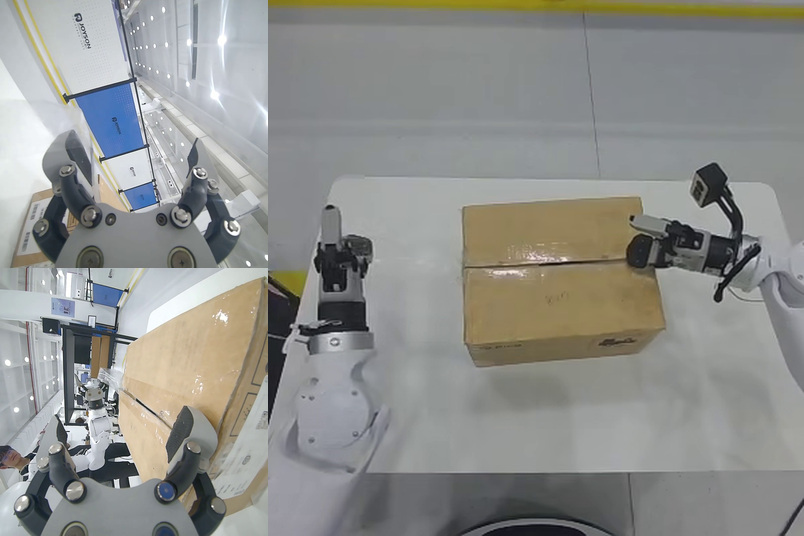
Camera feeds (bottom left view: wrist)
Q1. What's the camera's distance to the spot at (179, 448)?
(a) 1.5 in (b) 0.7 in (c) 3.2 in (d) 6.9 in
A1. (c)

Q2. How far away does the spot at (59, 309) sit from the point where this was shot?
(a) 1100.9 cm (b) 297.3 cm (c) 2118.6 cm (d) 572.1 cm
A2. (b)

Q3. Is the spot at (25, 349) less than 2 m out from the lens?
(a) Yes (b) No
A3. (b)

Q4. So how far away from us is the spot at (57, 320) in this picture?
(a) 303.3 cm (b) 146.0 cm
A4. (a)

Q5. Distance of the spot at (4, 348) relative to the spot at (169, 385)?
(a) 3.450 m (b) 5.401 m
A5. (b)

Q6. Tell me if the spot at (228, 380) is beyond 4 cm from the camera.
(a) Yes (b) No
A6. (a)

